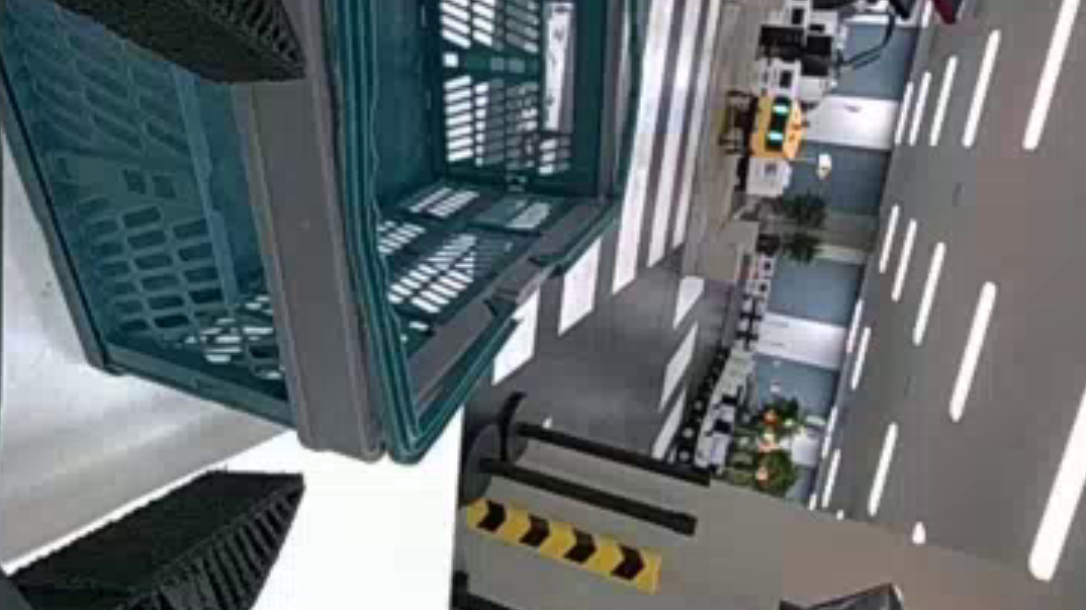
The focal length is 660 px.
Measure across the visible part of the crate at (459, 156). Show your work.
Actual size ≈ 34.1 cm
Opposite edges: (23, 175), (617, 196)
Size in pixels = √((617 - 23)² + (196 - 175)²) = 594 px
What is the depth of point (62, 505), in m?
0.275
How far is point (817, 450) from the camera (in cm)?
1224.7
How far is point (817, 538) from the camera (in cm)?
271.1
